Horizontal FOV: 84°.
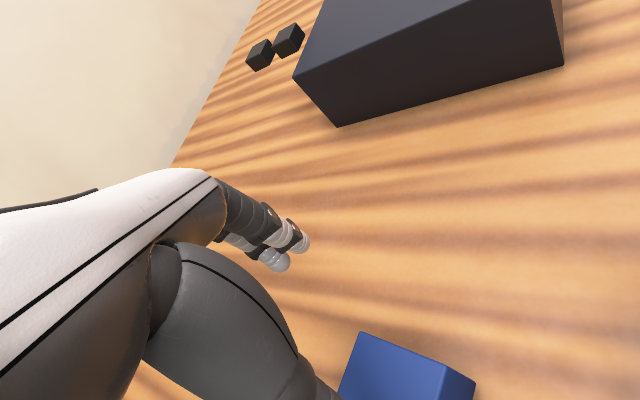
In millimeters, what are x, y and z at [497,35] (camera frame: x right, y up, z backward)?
(143, 133, -290)

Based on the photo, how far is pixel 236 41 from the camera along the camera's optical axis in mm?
981

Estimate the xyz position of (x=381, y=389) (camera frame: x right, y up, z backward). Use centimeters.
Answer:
(3.5, -10.7, -20.3)

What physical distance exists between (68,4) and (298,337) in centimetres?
76.3

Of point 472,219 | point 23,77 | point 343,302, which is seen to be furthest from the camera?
point 23,77

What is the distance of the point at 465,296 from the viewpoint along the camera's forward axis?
25.1 centimetres

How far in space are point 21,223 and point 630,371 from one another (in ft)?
0.836

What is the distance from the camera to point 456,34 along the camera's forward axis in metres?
0.299

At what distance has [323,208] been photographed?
0.389 meters

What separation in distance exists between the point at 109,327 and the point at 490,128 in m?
0.321

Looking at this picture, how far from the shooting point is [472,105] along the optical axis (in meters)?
0.336

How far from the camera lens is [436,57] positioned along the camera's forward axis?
1.060 ft

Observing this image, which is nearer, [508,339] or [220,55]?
[508,339]

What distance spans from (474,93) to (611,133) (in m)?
0.122

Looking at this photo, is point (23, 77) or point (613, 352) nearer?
point (613, 352)

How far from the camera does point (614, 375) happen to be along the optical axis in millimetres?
185

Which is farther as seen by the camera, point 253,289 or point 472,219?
point 472,219

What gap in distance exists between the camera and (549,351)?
0.677 feet

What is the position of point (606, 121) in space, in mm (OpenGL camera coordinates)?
(203, 56, -254)

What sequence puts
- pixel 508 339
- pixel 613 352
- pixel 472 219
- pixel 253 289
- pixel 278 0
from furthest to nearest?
1. pixel 278 0
2. pixel 472 219
3. pixel 508 339
4. pixel 613 352
5. pixel 253 289

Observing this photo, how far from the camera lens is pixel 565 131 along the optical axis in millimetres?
268

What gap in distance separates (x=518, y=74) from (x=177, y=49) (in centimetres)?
77.4

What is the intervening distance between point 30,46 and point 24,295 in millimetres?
793
